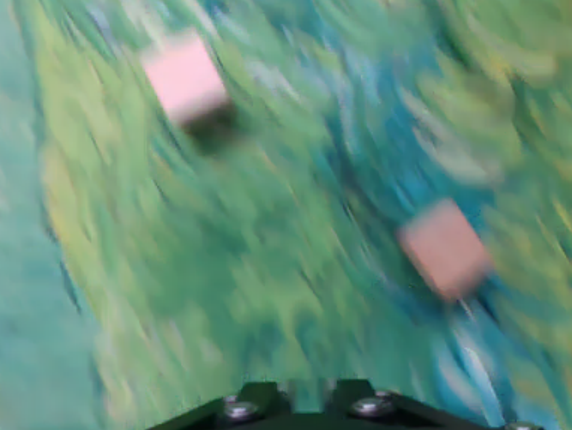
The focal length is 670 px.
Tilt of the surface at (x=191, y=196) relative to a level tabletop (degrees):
0
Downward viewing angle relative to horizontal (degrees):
89
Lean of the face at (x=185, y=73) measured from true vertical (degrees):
89
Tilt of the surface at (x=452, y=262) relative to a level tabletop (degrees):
2
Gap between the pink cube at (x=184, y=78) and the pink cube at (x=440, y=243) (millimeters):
101
